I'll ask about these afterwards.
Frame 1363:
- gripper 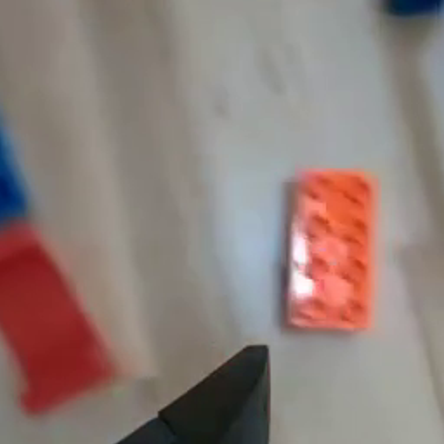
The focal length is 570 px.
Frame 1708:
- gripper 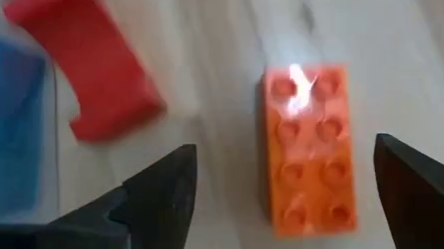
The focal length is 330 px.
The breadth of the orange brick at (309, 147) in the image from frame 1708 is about 3.1 cm.
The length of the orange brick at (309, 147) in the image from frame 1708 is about 6.0 cm.
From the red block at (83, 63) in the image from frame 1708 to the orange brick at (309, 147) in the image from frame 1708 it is 9.3 cm.
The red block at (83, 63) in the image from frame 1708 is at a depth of 12.8 cm.
